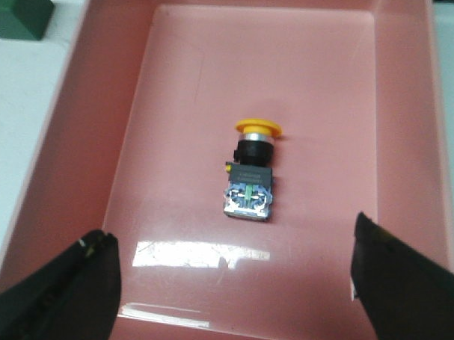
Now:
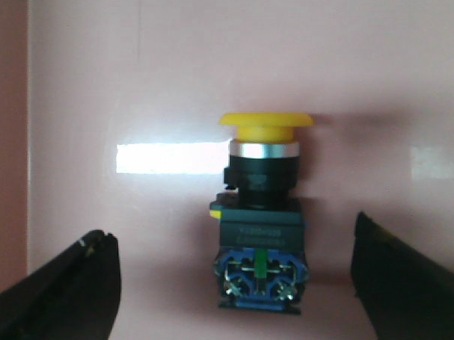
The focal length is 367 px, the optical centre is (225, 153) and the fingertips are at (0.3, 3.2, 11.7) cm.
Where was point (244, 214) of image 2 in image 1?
[243, 167]
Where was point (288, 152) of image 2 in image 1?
[269, 140]
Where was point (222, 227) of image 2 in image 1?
[230, 173]
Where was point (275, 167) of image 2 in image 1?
[261, 145]
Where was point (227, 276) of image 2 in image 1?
[230, 197]
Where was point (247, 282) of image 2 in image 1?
[240, 201]
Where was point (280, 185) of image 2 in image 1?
[262, 155]
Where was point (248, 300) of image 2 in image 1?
[240, 210]
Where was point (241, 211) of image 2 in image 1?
[241, 165]
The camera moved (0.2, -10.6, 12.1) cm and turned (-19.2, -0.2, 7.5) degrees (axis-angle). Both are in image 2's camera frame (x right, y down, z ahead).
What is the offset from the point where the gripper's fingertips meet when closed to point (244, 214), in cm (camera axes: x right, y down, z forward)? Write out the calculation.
Same point in image 1: (243, 167)
Lens distortion: small
With the camera's turn undone = (243, 167) rotated by (19.2, 0.2, -7.5) degrees = (239, 38)
Shift in y = 38 - 214 = -176 px
Pixels from centre = 38 - 153 = -115 px
Depth = (focal length * move down - pixels from centre * move ahead) / shift = (367 * (-10.6) - (-115) * 12.1) / (-176) = (-3890.2 - (-1391.5)) / (-176) = -2498.7 / (-176) = 14.2 cm
Right of the camera = (x - centre x) * depth / focal length = (244 - 225) * 14.2 / 367 = 0.7 cm
Down from the camera = (y - centre y) * depth / focal length = (214 - 153) * 14.2 / 367 = 2.4 cm
Offset = (right, down, depth) - fingertips = (0.7, 2.4, 14.2) - (0.3, 3.2, 11.7) = (0.4, -0.8, 2.5) cm
Between the fingers? no
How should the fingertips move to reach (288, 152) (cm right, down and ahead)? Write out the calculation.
Same point in image 1: (269, 140)
Lens distortion: small
With the camera's turn undone = (269, 140) rotated by (19.2, 0.2, -7.5) degrees = (263, 4)
Shift in y = 4 - 152 = -148 px
Pixels from centre = 4 - 153 = -149 px
Depth = (focal length * move down - pixels from centre * move ahead) / shift = (367 * (-10.6) - (-149) * 12.1) / (-148) = (-3890.2 - (-1802.9)) / (-148) = -2087.3 / (-148) = 14.1 cm
Right of the camera = (x - centre x) * depth / focal length = (288 - 225) * 14.1 / 367 = 2.4 cm
Down from the camera = (y - centre y) * depth / focal length = (152 - 153) * 14.1 / 367 = 0.0 cm
Offset = (right, down, depth) - fingertips = (2.4, 0.0, 14.1) - (0.3, 3.2, 11.7) = (2.1, -3.2, 2.4) cm
Between the fingers? no
